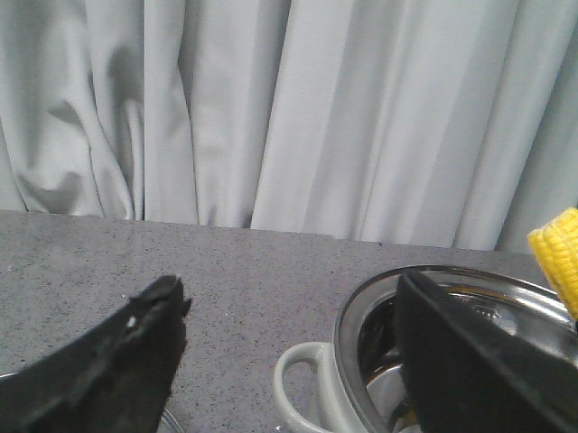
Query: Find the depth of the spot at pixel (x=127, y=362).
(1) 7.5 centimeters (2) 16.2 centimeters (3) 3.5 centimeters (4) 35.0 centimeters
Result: (1)
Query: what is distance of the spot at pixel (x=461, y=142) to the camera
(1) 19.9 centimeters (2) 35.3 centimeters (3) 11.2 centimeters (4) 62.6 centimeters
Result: (4)
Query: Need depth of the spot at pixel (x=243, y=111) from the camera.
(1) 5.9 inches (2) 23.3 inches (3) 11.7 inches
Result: (2)
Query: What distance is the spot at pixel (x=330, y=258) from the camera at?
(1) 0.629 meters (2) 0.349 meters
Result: (1)
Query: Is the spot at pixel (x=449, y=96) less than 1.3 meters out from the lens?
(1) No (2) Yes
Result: (2)
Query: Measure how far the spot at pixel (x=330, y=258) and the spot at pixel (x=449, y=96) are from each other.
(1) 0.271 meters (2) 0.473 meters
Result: (1)
